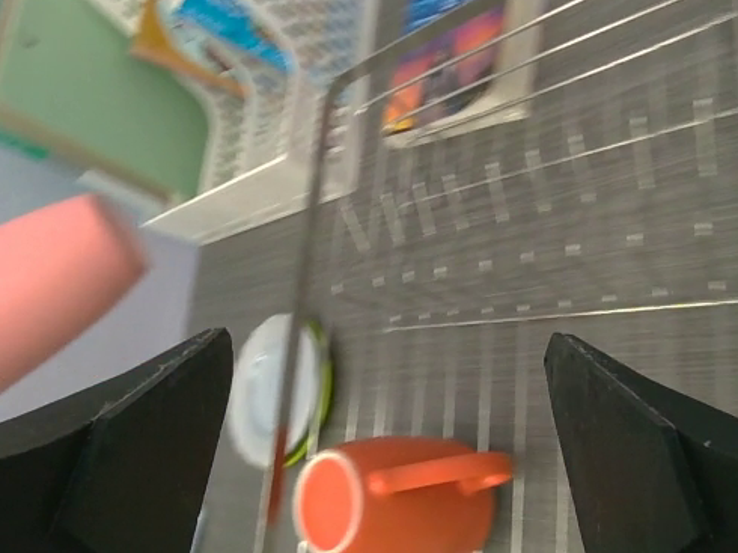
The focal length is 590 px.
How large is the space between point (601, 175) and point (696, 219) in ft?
0.245

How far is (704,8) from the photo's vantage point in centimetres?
37.0

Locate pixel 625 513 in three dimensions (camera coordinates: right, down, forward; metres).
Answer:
(0.043, 0.040, 0.097)

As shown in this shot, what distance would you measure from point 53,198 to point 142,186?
5.61 inches

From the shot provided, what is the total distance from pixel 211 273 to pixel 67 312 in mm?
511

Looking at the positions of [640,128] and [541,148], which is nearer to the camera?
[640,128]

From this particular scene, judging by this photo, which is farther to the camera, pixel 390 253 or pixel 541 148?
pixel 390 253

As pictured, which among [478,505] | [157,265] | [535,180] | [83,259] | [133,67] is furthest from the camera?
[157,265]

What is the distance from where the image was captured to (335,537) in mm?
316

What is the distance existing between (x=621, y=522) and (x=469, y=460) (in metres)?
0.233

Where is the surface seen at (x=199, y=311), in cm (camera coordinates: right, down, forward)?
(-22.8, 4.7, 80.6)

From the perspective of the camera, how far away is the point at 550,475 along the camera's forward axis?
0.370 metres

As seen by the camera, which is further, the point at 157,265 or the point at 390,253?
the point at 157,265

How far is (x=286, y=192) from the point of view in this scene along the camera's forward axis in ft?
2.062

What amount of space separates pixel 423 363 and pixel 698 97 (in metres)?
0.271

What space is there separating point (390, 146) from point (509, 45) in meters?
0.168

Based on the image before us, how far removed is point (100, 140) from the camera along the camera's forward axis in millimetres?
627

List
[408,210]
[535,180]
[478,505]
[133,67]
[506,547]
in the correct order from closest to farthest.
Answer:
[478,505]
[506,547]
[535,180]
[408,210]
[133,67]

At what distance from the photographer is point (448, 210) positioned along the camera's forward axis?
49.9 centimetres

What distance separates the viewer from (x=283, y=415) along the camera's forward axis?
1.364 feet

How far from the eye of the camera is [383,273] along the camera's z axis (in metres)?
0.541

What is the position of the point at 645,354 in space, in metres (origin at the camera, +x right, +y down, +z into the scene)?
(0.166, 0.047, 0.344)

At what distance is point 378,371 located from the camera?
0.513 m
